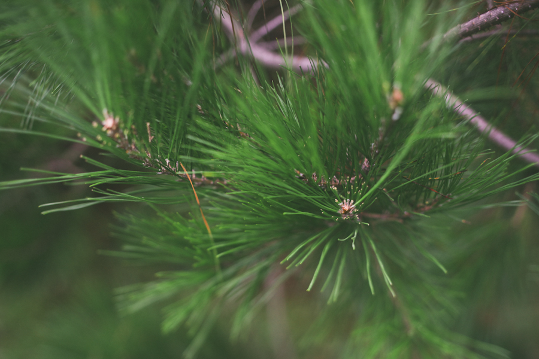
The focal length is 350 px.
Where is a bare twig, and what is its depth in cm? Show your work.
Pixel: (273, 23)
Edges: (249, 40), (301, 5)
Size in pixels = sqrt((301 - 249)^2 + (40 - 5)^2) = 63 px
Actual size: about 5.6 cm
Depth = focal length * actual size / size in pixels = 350 * 5.6 / 63 = 31.1 cm
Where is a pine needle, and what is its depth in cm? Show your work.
Pixel: (206, 222)
Edges: (181, 162), (220, 274)
Size in pixels = sqrt((220 - 181)^2 + (274 - 162)^2) = 119 px
Actual size: about 7.4 cm
Depth = focal length * actual size / size in pixels = 350 * 7.4 / 119 = 21.8 cm
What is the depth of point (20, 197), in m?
0.378
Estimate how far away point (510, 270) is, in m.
0.342
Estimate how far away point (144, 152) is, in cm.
17.3
